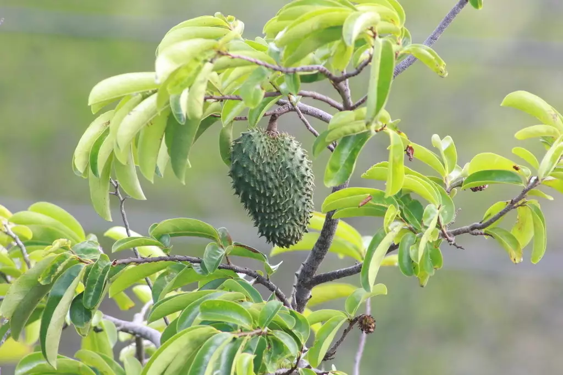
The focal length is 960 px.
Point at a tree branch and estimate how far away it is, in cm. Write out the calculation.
Location: (446, 235)
Edges: (307, 287), (539, 184)
Apparent span = √((539 - 307)² + (287 - 184)²) = 254 px
Physical span ≈ 30.5 cm
Distance from the camera = focal length × physical span / apparent span = 960 × 30.5 / 254 = 115.3 cm
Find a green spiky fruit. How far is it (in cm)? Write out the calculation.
Location: (274, 184)
Edges: (255, 128), (292, 244)
Apparent span = √((292 - 255)² + (244 - 128)²) = 122 px
Physical span ≈ 15.9 cm
Distance from the camera = focal length × physical span / apparent span = 960 × 15.9 / 122 = 125.1 cm
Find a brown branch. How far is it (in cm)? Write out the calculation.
Location: (198, 260)
Edges: (114, 260), (286, 297)
Apparent span = √((286 - 114)² + (297 - 260)²) = 176 px
Physical span ≈ 21.7 cm
Distance from the camera = focal length × physical span / apparent span = 960 × 21.7 / 176 = 118.4 cm
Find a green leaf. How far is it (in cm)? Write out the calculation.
Location: (57, 311)
Edges: (45, 357), (72, 266)
Apparent span = √((72 - 45)² + (357 - 266)²) = 95 px
Physical span ≈ 11.1 cm
Distance from the camera = focal length × physical span / apparent span = 960 × 11.1 / 95 = 112.2 cm
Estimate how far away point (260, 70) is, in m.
0.968
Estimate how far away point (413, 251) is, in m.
1.084
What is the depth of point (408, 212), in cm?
110.7
